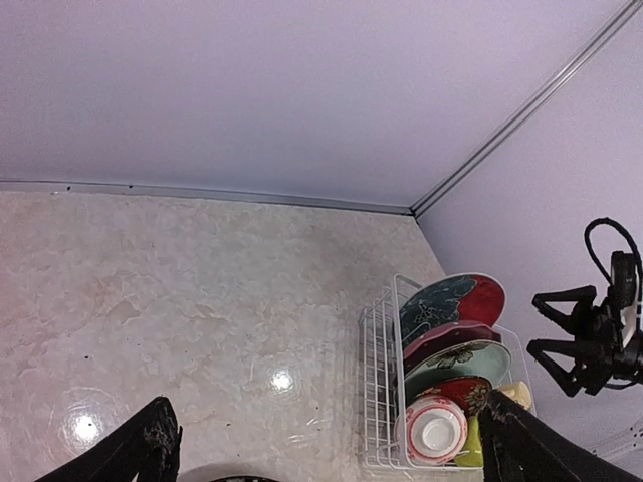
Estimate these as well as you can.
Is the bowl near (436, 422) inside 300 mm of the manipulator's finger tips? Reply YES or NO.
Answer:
NO
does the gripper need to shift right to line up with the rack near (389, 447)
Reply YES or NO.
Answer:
YES
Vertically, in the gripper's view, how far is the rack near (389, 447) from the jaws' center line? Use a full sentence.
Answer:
From the hand camera's perspective, the rack near (389, 447) is offset from the gripper centerline by 323 mm down.
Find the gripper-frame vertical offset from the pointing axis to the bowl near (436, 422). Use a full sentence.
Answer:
The gripper's vertical error to the bowl near (436, 422), expressed in its own frame, is 319 mm down.
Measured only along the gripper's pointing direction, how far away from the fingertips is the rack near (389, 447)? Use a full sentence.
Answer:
The fingertips would draw level with the rack near (389, 447) after a forward move of 178 mm.
